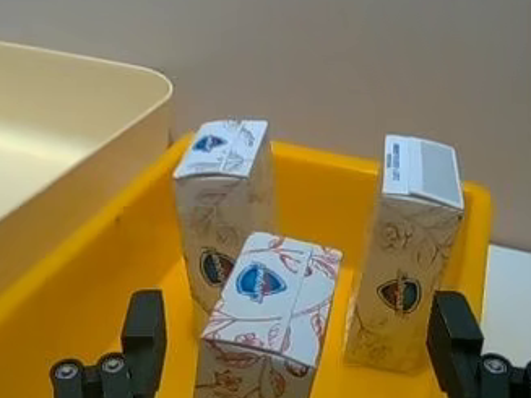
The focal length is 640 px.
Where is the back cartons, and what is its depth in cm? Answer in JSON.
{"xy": [406, 250], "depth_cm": 27.8}
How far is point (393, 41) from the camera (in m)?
0.394
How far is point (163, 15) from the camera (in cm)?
44.5
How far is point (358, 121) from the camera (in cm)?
42.7
